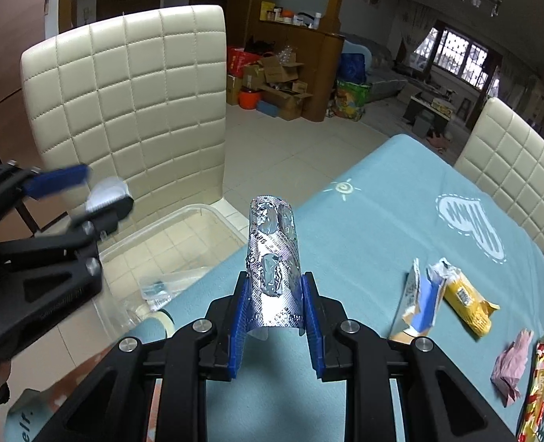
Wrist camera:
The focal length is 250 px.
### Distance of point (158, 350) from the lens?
6.9 centimeters

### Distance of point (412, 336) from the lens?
17.4 centimeters

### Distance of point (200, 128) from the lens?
48.0 centimeters

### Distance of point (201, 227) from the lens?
47.0 centimeters

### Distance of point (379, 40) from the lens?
369.7 centimeters

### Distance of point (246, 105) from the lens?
215.6 centimeters

